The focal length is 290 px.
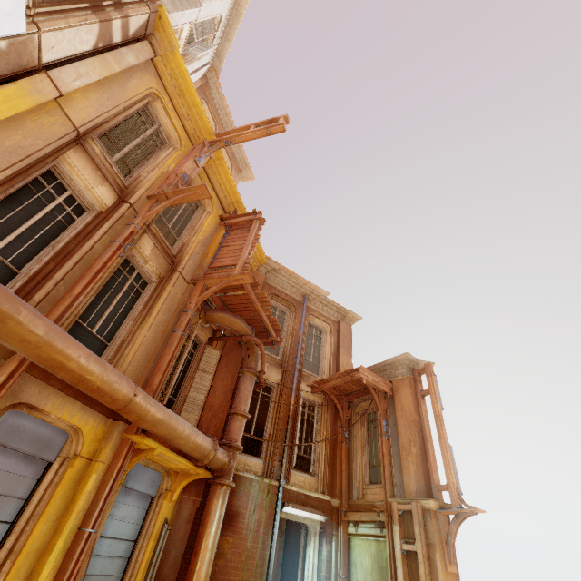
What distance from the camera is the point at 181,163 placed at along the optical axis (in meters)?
8.59

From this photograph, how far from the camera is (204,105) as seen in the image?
15.0m

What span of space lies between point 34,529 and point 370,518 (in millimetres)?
8343

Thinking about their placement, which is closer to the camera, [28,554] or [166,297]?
[28,554]

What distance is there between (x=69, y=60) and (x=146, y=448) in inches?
316

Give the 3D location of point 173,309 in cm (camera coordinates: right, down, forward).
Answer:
(-324, 52, 806)

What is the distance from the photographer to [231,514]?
810cm

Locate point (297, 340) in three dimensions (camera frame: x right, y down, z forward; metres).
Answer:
(0.30, 2.25, 12.99)

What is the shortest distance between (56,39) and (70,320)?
497 cm

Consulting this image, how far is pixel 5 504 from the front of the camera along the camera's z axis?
437cm

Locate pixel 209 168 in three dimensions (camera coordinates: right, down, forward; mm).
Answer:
(-2847, -4279, 10180)

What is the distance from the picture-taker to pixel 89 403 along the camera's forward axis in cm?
543

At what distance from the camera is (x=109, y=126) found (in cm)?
680

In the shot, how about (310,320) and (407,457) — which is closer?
(407,457)

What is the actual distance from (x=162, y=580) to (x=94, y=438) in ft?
13.3

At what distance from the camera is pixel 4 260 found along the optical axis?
4.80m

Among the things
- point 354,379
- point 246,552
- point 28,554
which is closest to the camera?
point 28,554

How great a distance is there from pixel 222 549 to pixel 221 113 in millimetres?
18639

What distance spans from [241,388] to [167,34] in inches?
412

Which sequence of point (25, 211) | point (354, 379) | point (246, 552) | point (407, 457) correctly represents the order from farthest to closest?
point (354, 379)
point (407, 457)
point (246, 552)
point (25, 211)

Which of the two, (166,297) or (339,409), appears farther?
(339,409)

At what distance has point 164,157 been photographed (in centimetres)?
841

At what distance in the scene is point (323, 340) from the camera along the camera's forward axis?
14.4m
